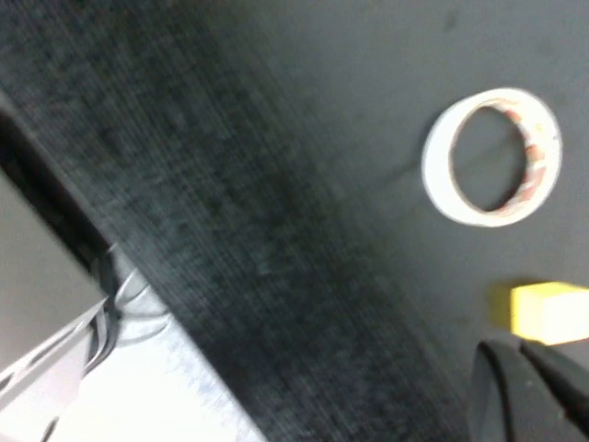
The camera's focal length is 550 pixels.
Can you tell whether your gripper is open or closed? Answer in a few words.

Not clear from this view

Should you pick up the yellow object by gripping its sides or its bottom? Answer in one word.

Sides

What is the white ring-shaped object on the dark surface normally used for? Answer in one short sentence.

It looks like a roll of tape, which is used for sticking things together.

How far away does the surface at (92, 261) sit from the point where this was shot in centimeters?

105.3 cm

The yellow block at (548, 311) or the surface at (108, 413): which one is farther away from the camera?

The surface at (108, 413)

